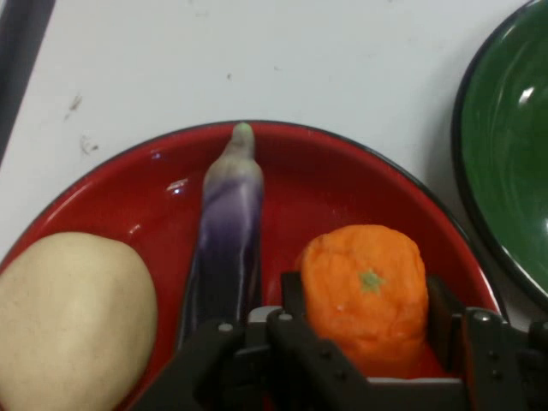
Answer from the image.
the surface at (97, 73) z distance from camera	348 millimeters
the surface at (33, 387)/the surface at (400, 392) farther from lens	The surface at (33, 387)
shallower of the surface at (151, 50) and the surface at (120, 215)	The surface at (120, 215)
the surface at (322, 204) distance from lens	264 millimeters
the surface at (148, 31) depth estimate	355 millimeters
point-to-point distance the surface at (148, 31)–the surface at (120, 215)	147 millimeters
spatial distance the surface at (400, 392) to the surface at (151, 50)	298 millimeters
